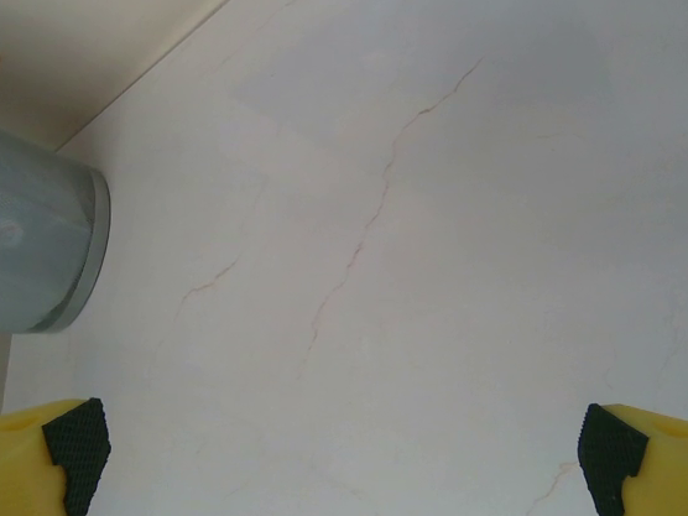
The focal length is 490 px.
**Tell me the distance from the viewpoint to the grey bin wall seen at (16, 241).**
Approximately 18.3 inches

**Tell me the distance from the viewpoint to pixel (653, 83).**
Approximately 8.9 inches

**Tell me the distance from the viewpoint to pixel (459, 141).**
Approximately 11.2 inches

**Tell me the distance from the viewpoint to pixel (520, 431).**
Approximately 9.1 inches

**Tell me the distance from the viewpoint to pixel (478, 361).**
Approximately 9.9 inches

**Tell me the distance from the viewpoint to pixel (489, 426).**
Approximately 9.5 inches

